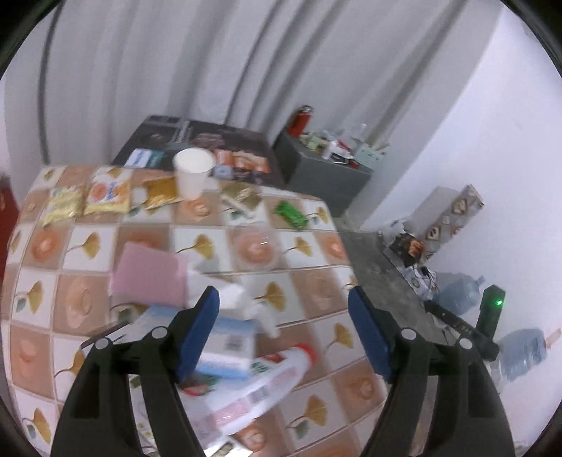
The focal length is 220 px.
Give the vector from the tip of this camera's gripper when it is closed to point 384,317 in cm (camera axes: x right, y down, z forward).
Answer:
(4.6, 0.1, -4.7)

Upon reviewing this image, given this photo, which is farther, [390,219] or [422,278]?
[390,219]

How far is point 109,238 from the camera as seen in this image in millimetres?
264

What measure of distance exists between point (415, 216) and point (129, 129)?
207.4 centimetres

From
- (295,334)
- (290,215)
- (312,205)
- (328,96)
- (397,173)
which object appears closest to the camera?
(295,334)

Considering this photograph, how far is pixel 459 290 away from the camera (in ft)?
3.622

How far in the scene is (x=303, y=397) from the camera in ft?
0.772

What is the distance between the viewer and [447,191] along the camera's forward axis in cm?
133.5

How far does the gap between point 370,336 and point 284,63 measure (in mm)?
1022

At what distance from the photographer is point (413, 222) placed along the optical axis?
1.609m

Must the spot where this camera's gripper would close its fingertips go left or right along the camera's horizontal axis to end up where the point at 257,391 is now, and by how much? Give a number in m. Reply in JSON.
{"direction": "left", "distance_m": 0.022}

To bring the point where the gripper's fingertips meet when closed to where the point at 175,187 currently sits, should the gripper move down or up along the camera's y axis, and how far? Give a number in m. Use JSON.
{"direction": "up", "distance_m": 0.129}

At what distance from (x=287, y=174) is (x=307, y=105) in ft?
1.346

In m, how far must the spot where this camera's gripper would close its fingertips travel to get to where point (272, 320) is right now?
0.195

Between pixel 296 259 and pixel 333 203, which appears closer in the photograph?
pixel 296 259

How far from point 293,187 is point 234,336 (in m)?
0.941

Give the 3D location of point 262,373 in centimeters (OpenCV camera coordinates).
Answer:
(-1.9, 13.4, 18.1)

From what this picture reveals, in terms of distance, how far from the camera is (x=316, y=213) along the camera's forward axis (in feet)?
1.720

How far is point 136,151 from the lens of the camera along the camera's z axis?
48.7cm

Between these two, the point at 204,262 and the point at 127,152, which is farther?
the point at 127,152

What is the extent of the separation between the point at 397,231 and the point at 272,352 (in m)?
1.558

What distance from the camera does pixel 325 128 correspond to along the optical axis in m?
1.200

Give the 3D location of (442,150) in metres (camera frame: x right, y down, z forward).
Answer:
(1.063, -0.569, 1.048)

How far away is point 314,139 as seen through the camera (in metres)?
1.032

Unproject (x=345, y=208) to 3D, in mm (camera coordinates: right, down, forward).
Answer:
(433, -186, 1413)

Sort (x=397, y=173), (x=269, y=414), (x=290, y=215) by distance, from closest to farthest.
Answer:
(x=269, y=414) < (x=290, y=215) < (x=397, y=173)

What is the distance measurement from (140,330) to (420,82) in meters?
1.682
